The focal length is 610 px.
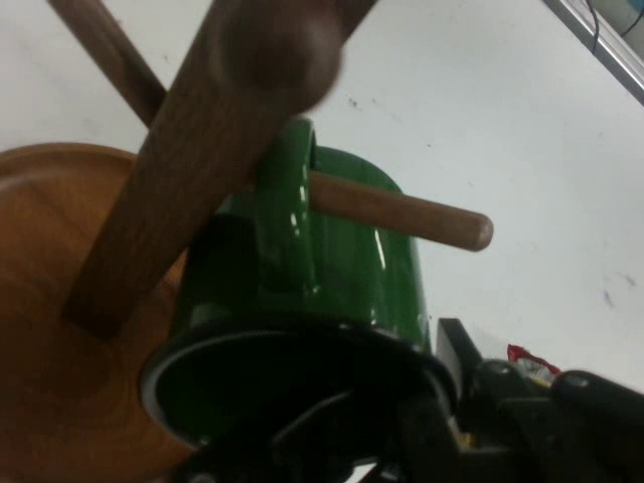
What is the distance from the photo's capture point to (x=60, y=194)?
0.264 m

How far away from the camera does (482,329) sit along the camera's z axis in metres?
0.373

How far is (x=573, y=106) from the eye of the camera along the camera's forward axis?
551 millimetres

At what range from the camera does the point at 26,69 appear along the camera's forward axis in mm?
290

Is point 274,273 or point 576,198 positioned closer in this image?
point 274,273

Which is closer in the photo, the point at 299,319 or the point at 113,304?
the point at 299,319

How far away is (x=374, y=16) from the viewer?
456 mm

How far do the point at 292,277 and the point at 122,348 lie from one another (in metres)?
0.144

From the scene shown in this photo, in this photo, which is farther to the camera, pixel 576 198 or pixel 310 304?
pixel 576 198

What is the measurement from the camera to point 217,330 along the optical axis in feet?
0.429

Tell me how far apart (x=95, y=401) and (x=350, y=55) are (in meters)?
0.287

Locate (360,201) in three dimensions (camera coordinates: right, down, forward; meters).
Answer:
(0.009, -0.009, 0.140)

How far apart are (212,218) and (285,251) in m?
0.040

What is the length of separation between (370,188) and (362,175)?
31 mm

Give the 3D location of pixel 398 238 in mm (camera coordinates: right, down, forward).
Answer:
(20, -1, 160)

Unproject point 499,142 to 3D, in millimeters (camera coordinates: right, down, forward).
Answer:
(136, -76, 469)

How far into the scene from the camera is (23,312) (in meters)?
0.236

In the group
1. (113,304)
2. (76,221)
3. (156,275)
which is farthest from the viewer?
(76,221)

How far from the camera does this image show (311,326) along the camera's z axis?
12.8 cm

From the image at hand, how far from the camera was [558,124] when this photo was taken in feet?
1.722

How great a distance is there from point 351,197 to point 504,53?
445 mm

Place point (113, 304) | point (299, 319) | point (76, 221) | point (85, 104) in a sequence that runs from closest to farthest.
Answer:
point (299, 319)
point (113, 304)
point (76, 221)
point (85, 104)

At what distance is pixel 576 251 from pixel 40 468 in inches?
15.10
